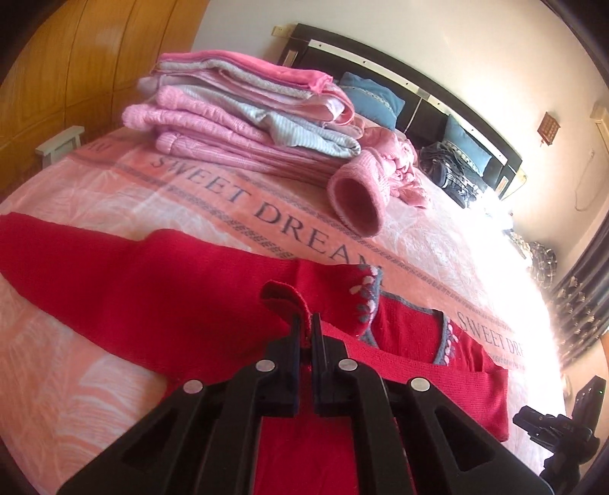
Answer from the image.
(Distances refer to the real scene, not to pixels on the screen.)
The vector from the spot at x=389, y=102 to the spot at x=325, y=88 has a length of 1133 mm.
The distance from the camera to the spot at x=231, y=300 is 209 mm.
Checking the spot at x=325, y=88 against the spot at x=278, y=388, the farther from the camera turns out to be the spot at x=325, y=88.
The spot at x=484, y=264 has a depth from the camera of 577 mm.
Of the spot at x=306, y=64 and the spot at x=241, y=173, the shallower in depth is the spot at x=241, y=173.
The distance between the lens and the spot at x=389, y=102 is 1115 mm.
